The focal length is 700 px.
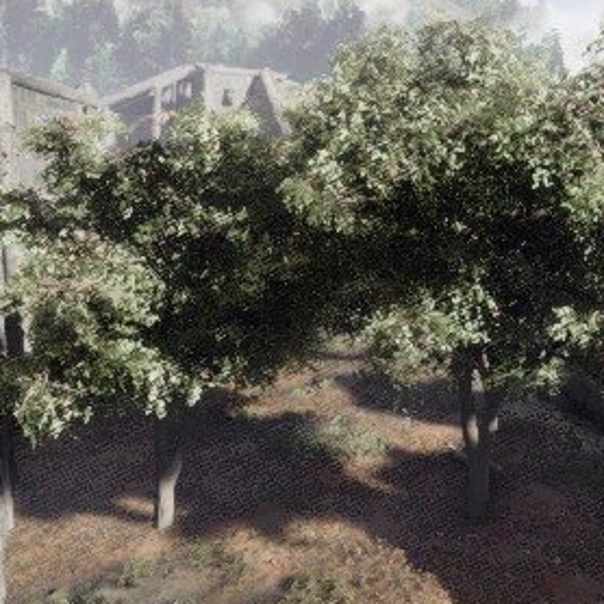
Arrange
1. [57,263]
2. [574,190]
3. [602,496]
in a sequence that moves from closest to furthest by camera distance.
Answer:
[574,190] < [57,263] < [602,496]

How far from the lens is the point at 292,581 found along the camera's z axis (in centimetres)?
1118

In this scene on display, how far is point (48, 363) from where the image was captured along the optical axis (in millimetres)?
9627

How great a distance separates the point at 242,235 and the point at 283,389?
36.1ft

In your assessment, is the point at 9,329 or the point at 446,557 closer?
the point at 446,557

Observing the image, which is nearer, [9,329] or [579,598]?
[579,598]

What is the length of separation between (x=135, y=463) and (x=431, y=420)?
7111 millimetres

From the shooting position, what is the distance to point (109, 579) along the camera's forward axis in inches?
485

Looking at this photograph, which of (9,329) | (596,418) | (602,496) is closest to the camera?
(602,496)

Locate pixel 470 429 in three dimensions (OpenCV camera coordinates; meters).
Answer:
(3.08, 2.32, 12.25)

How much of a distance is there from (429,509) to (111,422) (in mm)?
9917

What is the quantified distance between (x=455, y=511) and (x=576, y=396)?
621 centimetres

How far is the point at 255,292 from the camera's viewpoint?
1089 centimetres

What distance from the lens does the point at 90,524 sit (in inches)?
558

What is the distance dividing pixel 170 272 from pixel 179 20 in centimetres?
7321

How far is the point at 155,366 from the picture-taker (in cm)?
971

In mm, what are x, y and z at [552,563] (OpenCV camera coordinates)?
(4164, 4341, 10962)

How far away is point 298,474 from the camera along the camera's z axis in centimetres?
1435

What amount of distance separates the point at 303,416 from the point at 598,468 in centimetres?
748

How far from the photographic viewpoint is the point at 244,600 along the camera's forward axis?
433 inches

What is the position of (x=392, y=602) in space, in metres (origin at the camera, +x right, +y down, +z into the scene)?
(1.39, 4.56, 10.20)

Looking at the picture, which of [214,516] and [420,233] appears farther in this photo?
[214,516]

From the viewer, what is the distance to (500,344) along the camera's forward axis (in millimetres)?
10362
